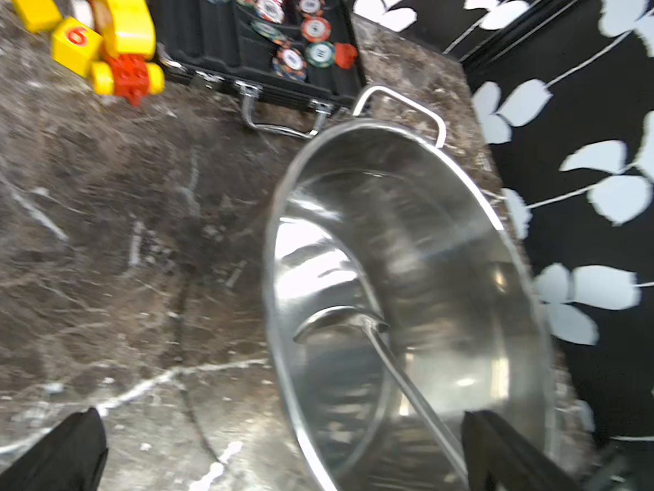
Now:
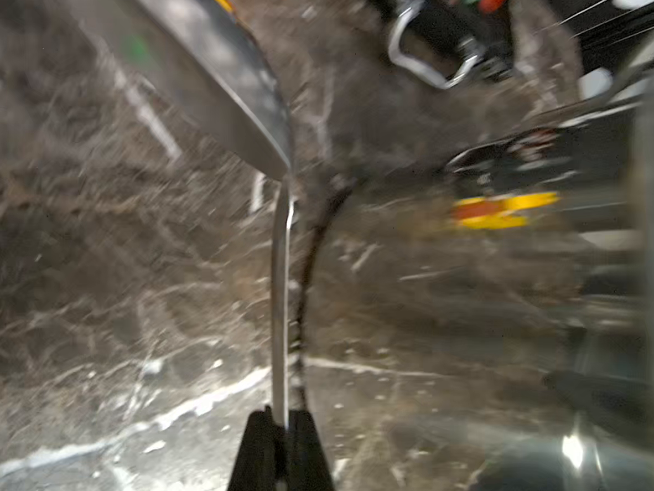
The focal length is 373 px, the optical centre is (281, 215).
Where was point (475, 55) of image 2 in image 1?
[323, 109]
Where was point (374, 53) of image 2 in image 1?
[237, 127]
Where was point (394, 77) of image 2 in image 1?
[260, 139]
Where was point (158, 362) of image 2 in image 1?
[58, 384]
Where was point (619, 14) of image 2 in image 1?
[491, 34]
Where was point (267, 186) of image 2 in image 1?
[143, 245]
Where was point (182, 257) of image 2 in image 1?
[74, 307]
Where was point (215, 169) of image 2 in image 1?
[97, 242]
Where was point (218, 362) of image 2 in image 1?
[109, 379]
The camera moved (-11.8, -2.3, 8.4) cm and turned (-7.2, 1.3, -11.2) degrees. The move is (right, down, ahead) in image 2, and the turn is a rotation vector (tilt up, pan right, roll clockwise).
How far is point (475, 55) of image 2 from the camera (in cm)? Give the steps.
In image 1: (323, 109)
Lens distortion: small, but non-square pixels can throw off triangulation
Depth by eye ≈ 36.4 cm
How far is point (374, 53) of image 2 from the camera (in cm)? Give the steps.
In image 1: (237, 127)
Lens distortion: small, but non-square pixels can throw off triangulation
Depth by eye ≈ 32.3 cm
